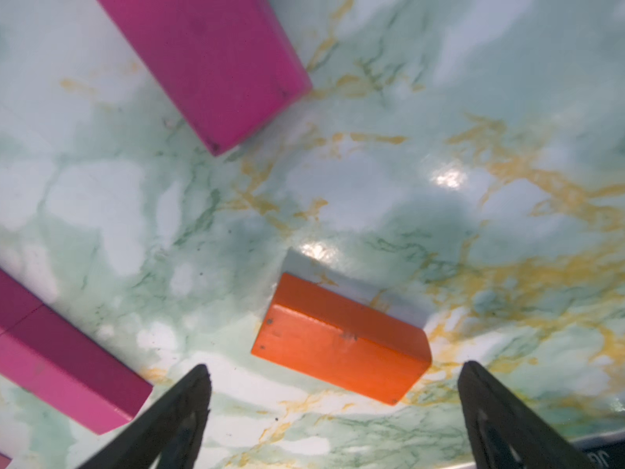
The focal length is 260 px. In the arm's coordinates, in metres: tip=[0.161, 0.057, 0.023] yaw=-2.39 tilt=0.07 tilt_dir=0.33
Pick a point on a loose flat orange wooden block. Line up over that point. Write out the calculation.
Loose flat orange wooden block: at (344, 337)
Going straight down, the gripper lands at: (330, 370)
Offset right in the image ≈ 0.005 m
Offset up in the image ≈ 0.017 m
Image right, in the arm's axes = (cos(yaw), sin(yaw)) = (cos(-2.39), sin(-2.39)) = (-0.731, -0.683)
Image up, in the arm's axes = (-sin(yaw), cos(yaw)) = (0.683, -0.731)
Move = offset right * image right + offset up * image up = 0.005 * (-0.731, -0.683) + 0.017 * (0.683, -0.731) = (0.008, -0.016) m
Target = tip + move = (0.161, 0.057) + (0.008, -0.016) = (0.169, 0.041) m
Distance to move = sqrt(0.008^2 + (-0.016)^2) = 0.018 m
Lined up already (within 0.02 m)? 0.018 < 0.02, so yes
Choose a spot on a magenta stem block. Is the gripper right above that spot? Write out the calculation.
Magenta stem block: at (215, 64)
Going straight down, the gripper lands at: (330, 370)
Offset right in the image ≈ -0.026 m
Offset up in the image ≈ 0.093 m
Image right, in the arm's axes = (cos(yaw), sin(yaw)) = (cos(-2.39), sin(-2.39)) = (-0.731, -0.683)
Image up, in the arm's axes = (-sin(yaw), cos(yaw)) = (0.683, -0.731)
Move = offset right * image right + offset up * image up = -0.026 * (-0.731, -0.683) + 0.093 * (0.683, -0.731) = (0.083, -0.050) m
Target = tip + move = (0.161, 0.057) + (0.083, -0.050) = (0.244, 0.007) m
Distance to move = sqrt(0.083^2 + (-0.050)^2) = 0.097 m
Lined up (within 0.02 m)? 0.097 >= 0.02, so no
